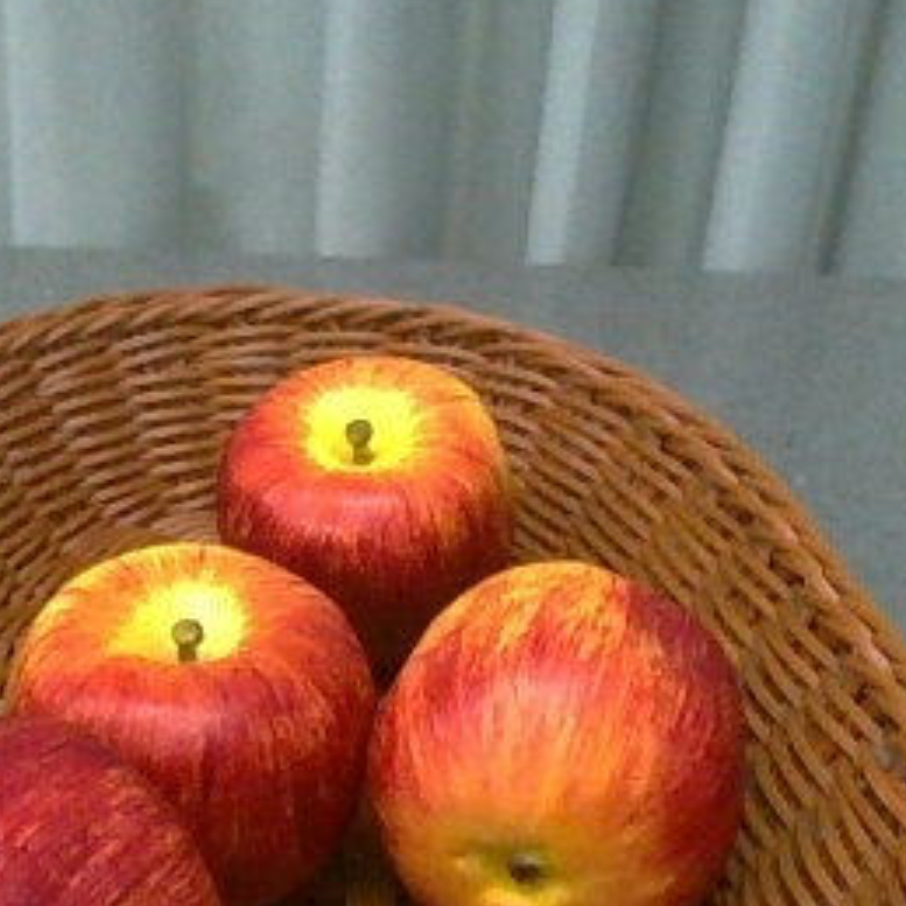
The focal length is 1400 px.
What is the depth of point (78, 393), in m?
0.40
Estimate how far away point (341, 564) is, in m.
0.30
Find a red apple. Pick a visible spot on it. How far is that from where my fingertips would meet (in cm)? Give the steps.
Where the fingertips would meet: at (408, 804), depth ≈ 10.2 cm
Red apple: at (197, 655), depth ≈ 25.2 cm
Forward = object depth − fingertip depth = 25.2 − 10.2 = 15.0 cm
Right of the fingertips ≈ -2.5 cm
Down from the fingertips ≈ 0.5 cm
Distance = √(forward² + right² + down²) = √(15.0² + (-2.5)² + 0.5²) = 15.2 cm
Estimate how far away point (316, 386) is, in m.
0.33
